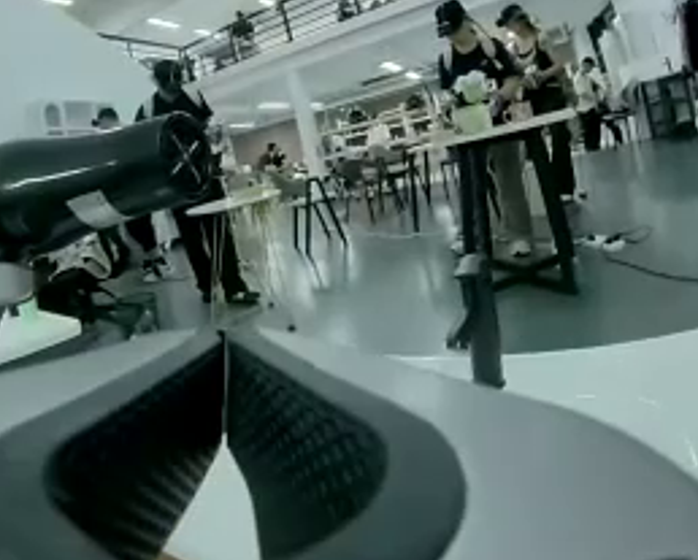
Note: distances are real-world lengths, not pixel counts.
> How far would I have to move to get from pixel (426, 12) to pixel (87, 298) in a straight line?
5.75 metres.
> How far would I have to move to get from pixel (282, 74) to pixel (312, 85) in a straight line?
0.77 metres.
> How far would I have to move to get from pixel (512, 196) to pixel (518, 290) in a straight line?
0.69 metres.
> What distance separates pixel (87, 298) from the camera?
2.16 metres.
